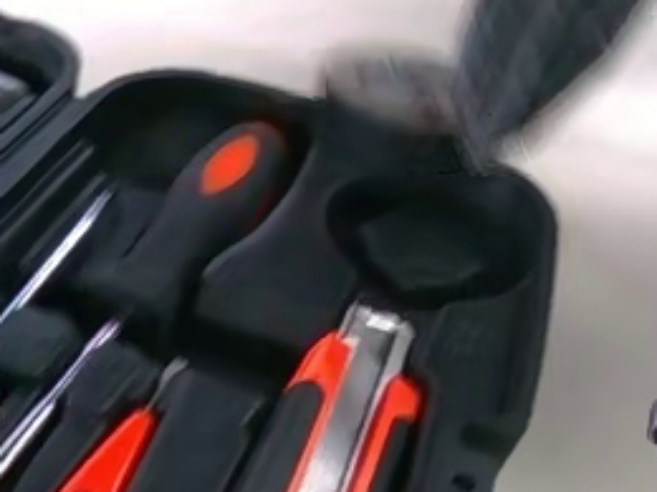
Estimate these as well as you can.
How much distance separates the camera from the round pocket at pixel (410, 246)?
That's 10.7 in.
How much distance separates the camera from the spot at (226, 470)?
That's 7.9 in.
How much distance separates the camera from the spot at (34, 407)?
That's 8.1 in.
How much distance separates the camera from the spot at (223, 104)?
That's 11.8 in.
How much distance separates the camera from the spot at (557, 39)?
That's 9.9 in.
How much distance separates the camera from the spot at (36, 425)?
That's 8.0 in.
